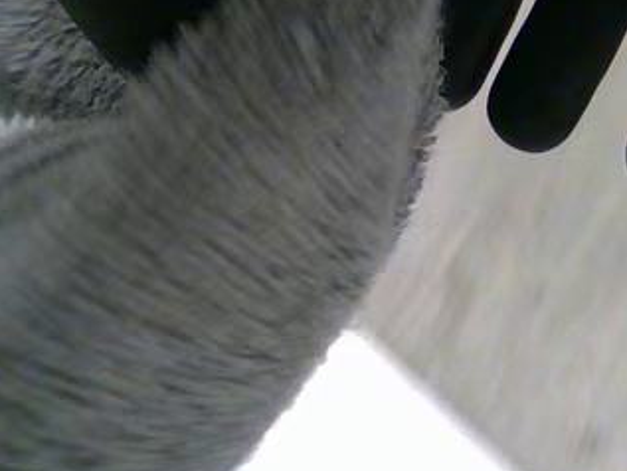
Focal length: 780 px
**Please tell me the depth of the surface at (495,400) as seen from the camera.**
about 72.2 centimetres

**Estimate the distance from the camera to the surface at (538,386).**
about 69.6 centimetres

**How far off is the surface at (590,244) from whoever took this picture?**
about 66.8 centimetres

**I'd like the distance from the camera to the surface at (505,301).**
about 71.6 centimetres

